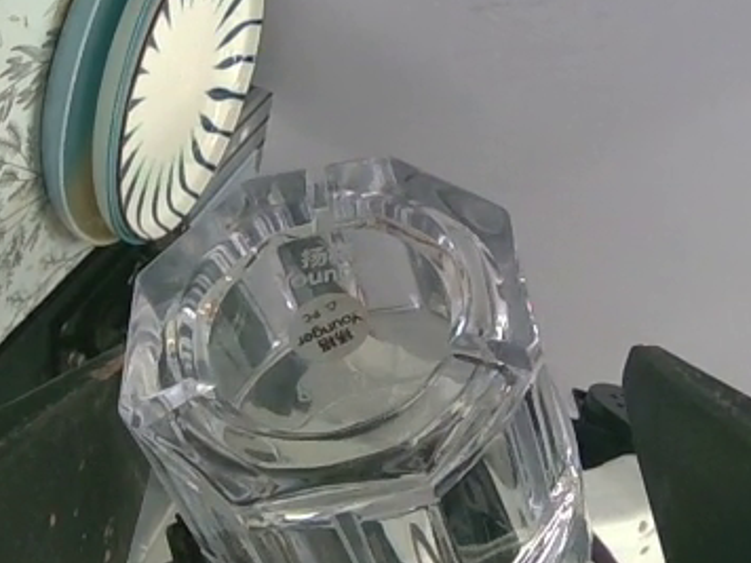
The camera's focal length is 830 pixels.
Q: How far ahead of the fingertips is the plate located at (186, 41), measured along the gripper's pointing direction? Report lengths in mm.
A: 336
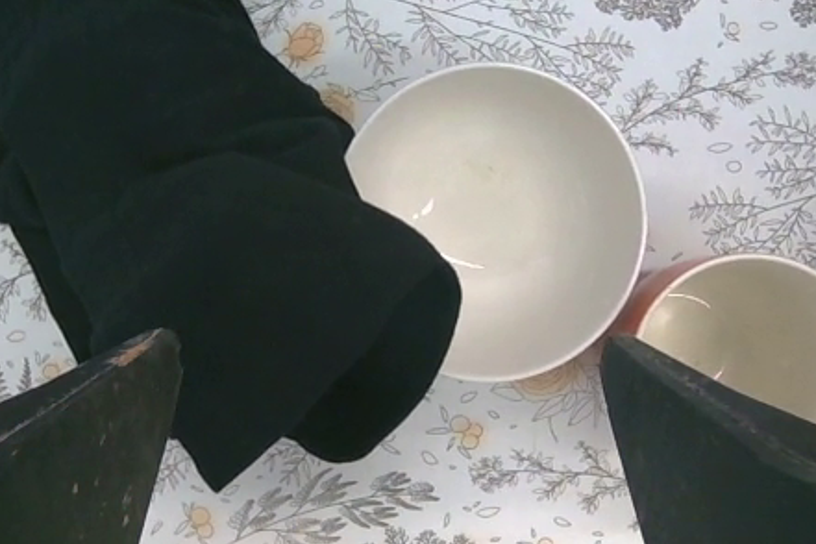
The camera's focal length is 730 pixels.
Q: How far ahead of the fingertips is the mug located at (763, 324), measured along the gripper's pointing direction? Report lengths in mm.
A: 99
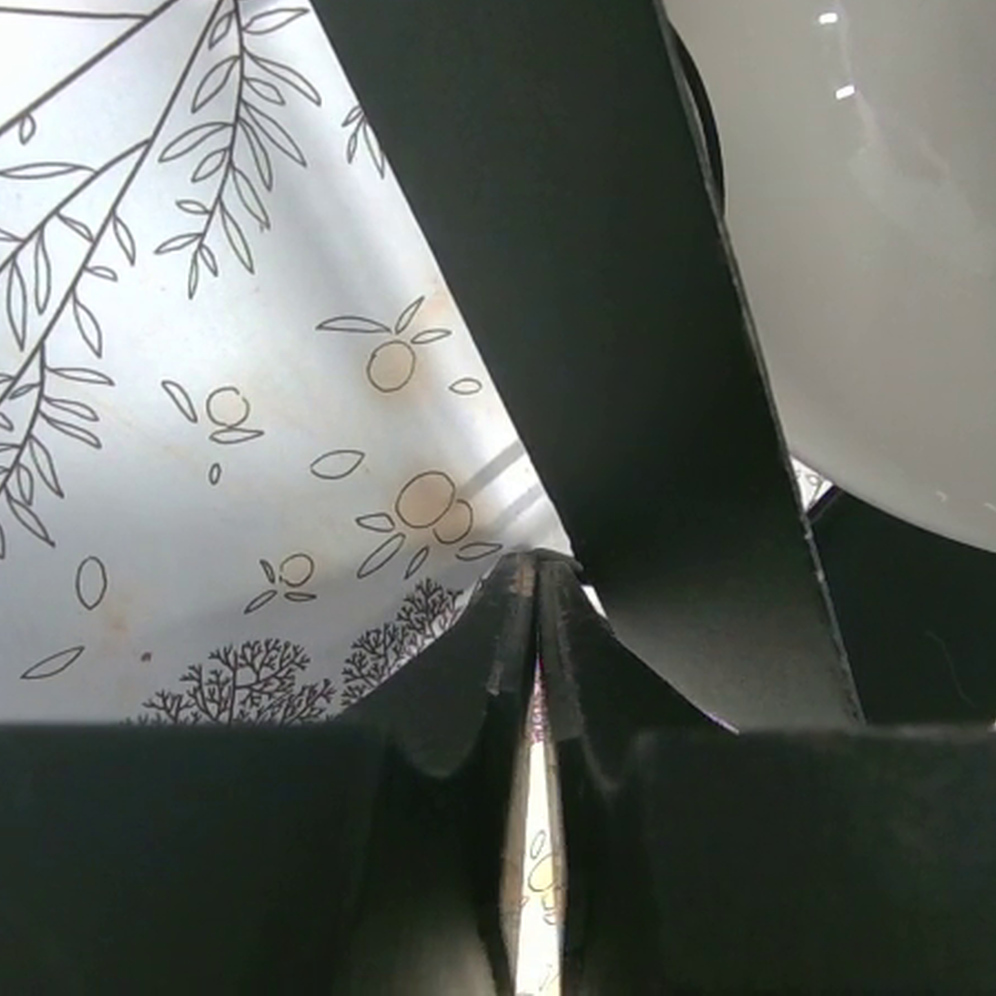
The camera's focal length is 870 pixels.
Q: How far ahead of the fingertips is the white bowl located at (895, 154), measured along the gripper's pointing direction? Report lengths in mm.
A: 50
